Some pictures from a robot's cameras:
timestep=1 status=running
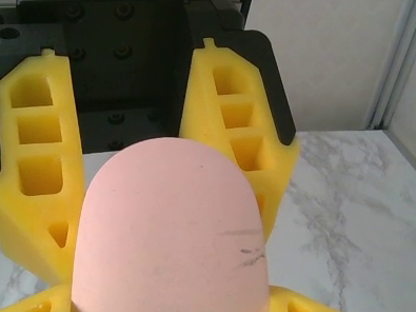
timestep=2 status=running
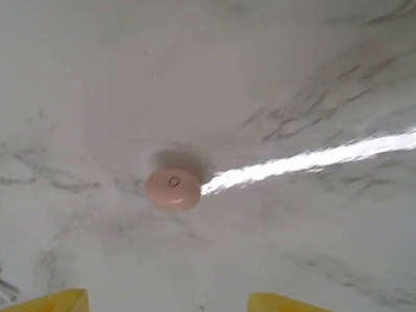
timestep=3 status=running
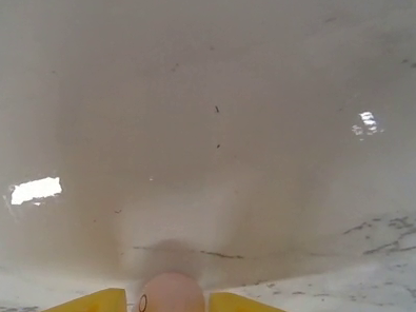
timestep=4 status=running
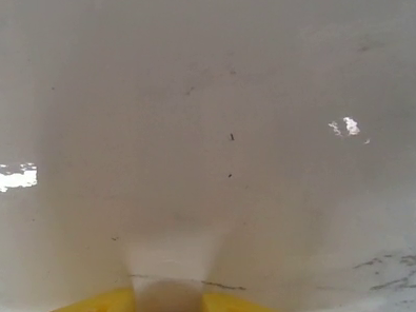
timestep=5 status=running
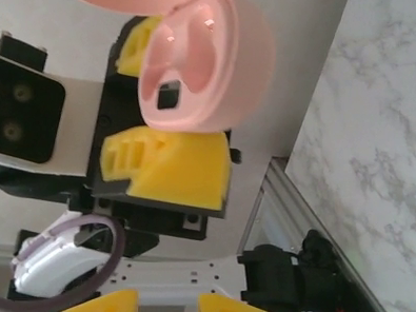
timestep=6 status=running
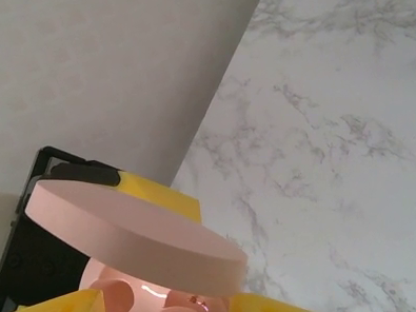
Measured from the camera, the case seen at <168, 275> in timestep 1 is 83 mm away.
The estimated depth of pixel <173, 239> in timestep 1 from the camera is 86 mm.
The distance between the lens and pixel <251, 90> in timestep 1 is 123 mm.
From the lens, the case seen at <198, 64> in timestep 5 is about 117 mm away.
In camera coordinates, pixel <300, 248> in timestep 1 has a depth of 578 mm.
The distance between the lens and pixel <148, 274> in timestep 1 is 83 mm.
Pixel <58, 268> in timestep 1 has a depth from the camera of 91 mm.
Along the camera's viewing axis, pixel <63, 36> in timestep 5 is 645 mm out.
